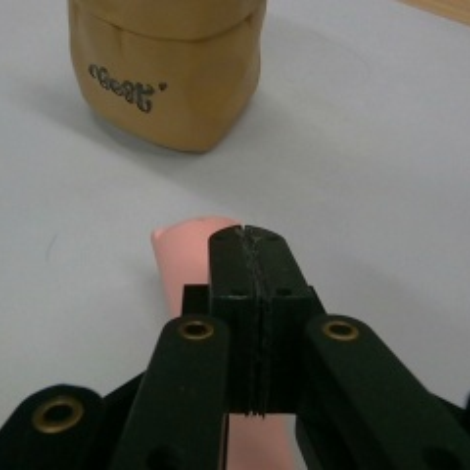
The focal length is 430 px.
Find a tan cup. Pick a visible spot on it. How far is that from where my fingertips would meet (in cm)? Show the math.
Where the fingertips would meet: at (240, 259), depth ≈ 11.2 cm
Tan cup: at (165, 53), depth ≈ 14.8 cm
Ahead = object depth - fingertip depth = 14.8 - 11.2 = 3.6 cm
Right of the fingertips ≈ -2.3 cm
Down from the fingertips ≈ -7.0 cm
Straight-line distance = sqrt(ahead^2 + right^2 + down^2) = sqrt(3.6^2 + (-2.3)^2 + (-7.0)^2) = 8.2 cm
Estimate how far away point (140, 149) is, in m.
0.194
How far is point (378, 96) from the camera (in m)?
0.214
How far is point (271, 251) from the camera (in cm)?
9.3
